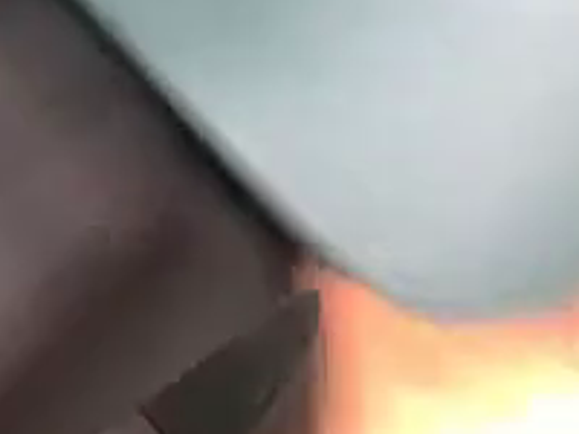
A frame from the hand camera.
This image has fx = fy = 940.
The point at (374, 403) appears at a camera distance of 32.7 cm.
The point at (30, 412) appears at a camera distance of 15.4 cm.
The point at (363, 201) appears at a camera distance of 13.0 cm.
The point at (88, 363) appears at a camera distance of 15.4 cm.
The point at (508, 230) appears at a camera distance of 12.2 cm.
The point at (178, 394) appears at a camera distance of 7.8 cm.
